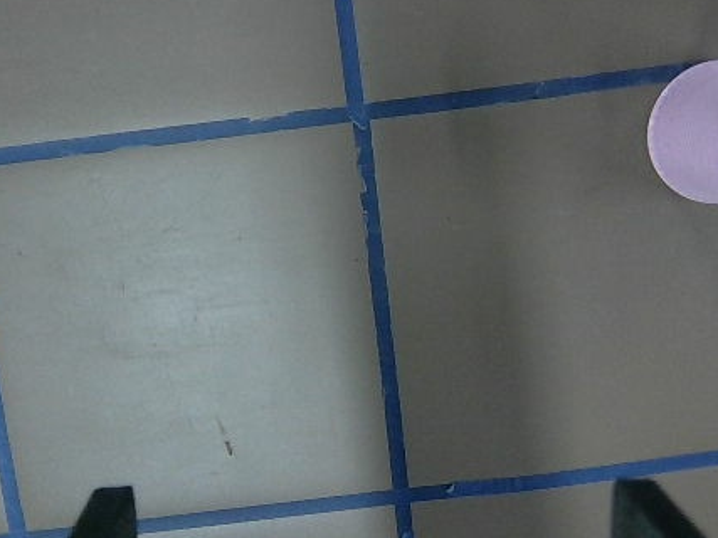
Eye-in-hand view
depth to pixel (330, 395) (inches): 19.5
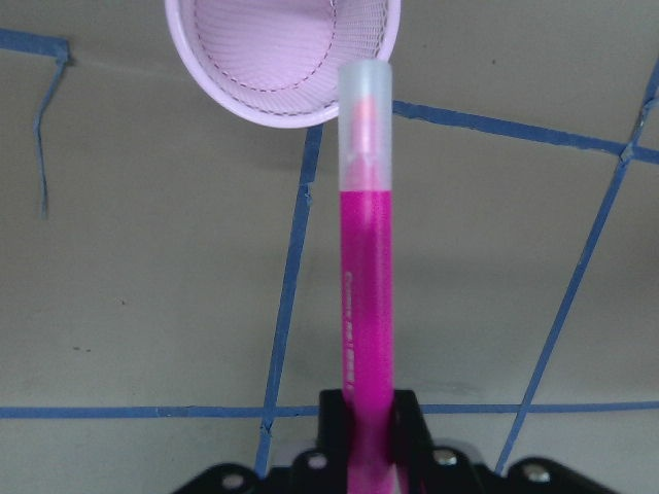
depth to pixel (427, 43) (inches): 11.2
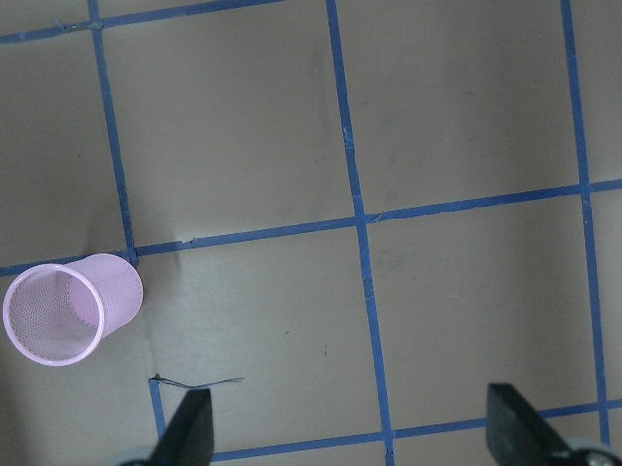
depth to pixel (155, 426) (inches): 19.2
